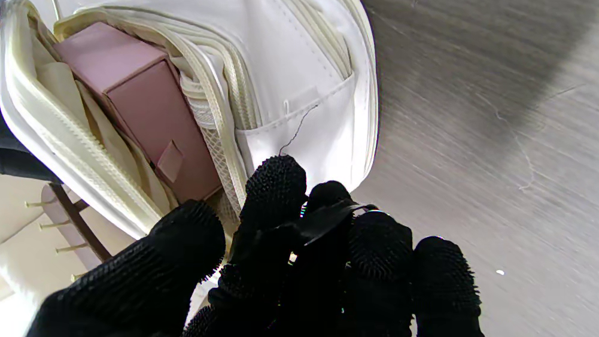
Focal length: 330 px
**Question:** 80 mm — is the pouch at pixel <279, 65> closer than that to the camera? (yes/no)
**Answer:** No

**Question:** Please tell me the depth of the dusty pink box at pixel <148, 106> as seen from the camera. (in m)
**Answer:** 0.137

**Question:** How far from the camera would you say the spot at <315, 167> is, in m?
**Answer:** 0.180

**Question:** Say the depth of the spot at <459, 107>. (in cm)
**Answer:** 16.5

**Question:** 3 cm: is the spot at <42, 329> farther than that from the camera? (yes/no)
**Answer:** Yes

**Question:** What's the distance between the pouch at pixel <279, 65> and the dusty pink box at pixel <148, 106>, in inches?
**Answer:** 2.4

